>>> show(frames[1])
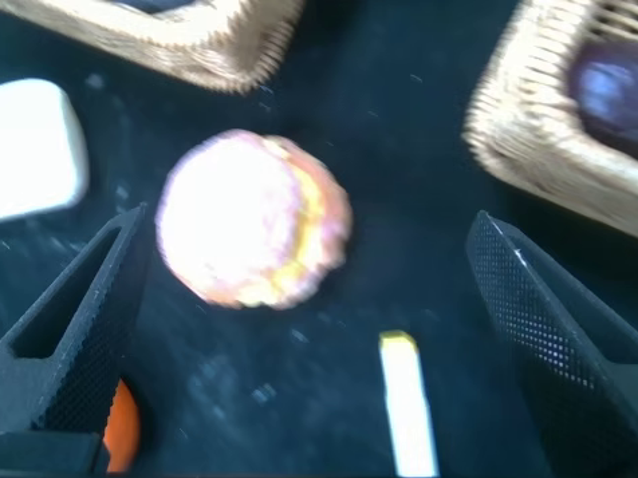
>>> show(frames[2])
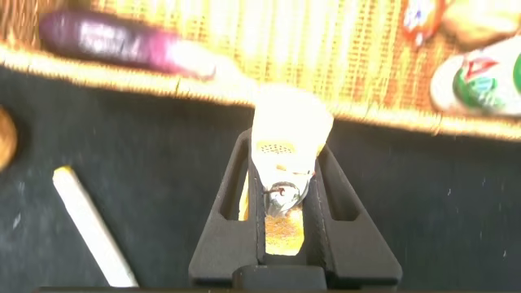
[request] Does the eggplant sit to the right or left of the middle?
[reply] Left.
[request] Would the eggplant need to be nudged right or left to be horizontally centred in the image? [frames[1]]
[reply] Left.
